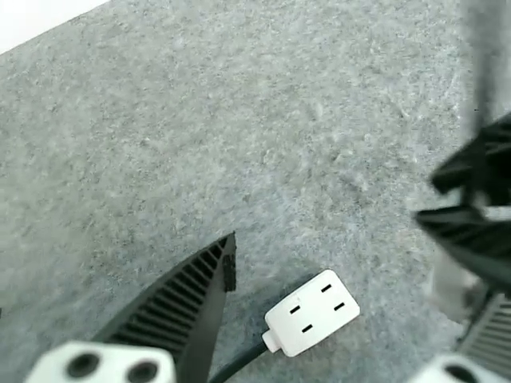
Can u tell how long the white socket seen at 312,313 is
No need to be exact.
about 6 cm
Tell me the distance from the viewpoint to the white socket seen at 312,313. No need to be exact.
about 20 cm
